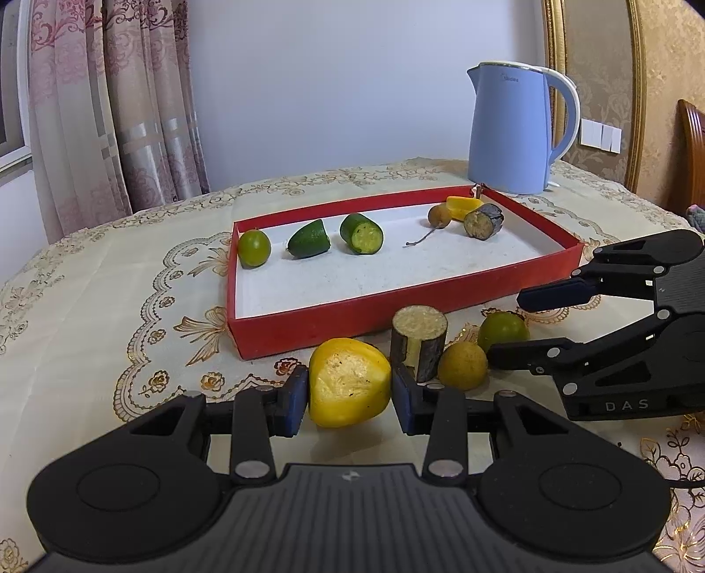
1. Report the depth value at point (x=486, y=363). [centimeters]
18.0
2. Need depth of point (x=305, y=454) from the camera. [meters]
0.157
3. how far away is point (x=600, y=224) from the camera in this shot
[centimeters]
38.6
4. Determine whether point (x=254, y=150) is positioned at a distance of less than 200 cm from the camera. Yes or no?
Yes
